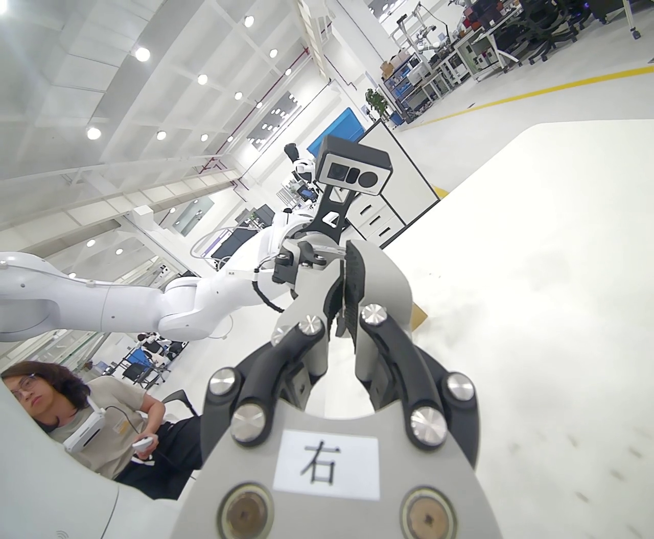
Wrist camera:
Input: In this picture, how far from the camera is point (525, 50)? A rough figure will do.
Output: around 2.8 m
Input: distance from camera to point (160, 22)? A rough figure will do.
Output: around 2.7 m
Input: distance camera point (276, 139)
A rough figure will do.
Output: around 5.5 m
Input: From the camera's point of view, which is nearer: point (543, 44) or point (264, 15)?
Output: point (543, 44)
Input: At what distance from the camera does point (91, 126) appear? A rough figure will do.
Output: around 3.0 m
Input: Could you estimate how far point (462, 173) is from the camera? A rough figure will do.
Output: around 2.1 m
